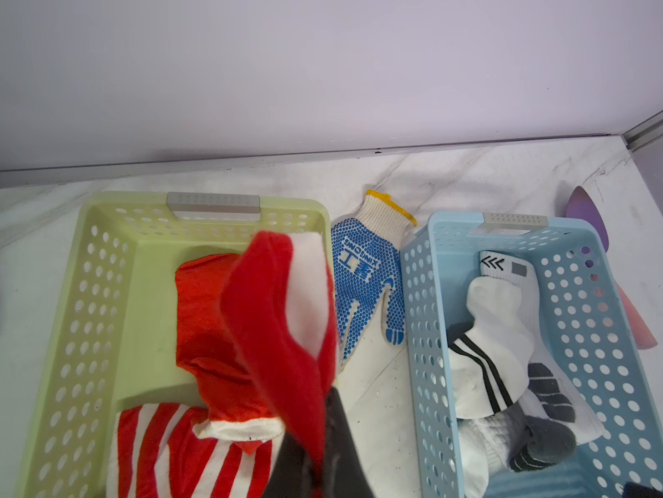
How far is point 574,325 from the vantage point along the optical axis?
1.111 feet

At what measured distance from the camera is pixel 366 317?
1.040 feet

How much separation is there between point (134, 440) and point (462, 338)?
1.011 feet

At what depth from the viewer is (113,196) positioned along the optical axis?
0.227 m

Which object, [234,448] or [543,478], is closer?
[234,448]

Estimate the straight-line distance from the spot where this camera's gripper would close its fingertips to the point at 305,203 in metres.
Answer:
0.187

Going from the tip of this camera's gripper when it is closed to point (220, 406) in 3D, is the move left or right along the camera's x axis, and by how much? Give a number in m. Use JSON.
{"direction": "left", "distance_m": 0.083}

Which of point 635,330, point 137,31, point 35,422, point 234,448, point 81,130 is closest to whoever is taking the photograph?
point 35,422

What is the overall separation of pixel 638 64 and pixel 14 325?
2.508ft

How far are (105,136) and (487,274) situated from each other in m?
0.472

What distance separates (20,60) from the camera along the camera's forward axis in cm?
21.2

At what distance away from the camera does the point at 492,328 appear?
30.2 cm

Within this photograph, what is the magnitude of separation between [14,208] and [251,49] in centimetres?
29.8

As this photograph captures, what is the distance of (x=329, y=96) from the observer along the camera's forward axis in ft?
1.027

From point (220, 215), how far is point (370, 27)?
0.211 m

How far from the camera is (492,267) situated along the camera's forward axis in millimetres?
362

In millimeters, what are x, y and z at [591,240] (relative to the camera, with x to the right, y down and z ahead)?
(290, -9, 325)

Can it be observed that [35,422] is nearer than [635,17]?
Yes

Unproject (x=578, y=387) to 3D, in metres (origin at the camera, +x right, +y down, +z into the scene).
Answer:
(0.282, 0.148, 0.334)

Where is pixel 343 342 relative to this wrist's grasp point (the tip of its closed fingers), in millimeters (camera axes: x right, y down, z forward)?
(16, 42, 201)

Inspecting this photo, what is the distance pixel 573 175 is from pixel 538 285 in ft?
0.676

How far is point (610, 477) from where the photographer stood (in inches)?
11.89

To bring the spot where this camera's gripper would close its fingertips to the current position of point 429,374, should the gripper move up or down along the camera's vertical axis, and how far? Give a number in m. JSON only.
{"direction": "down", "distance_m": 0.064}

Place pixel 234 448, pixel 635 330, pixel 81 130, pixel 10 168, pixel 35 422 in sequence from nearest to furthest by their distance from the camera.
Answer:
1. pixel 35 422
2. pixel 234 448
3. pixel 81 130
4. pixel 10 168
5. pixel 635 330

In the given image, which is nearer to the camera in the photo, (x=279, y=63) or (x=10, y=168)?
(x=279, y=63)

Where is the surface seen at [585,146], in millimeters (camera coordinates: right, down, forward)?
(425, -161, 484)

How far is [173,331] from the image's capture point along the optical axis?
281 mm
